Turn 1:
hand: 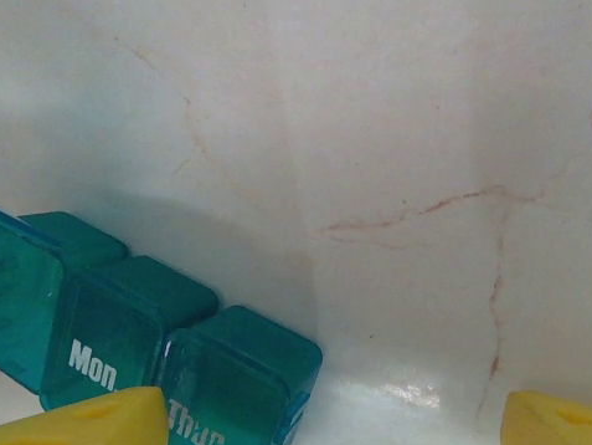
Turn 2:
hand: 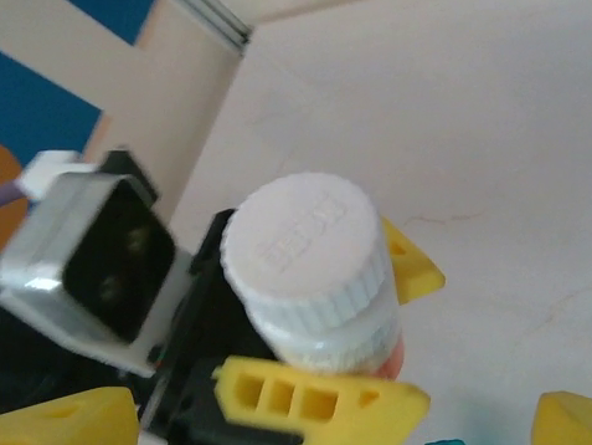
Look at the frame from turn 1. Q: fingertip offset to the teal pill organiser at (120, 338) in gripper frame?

left by 45 mm; up by 7 mm; forward by 13 mm

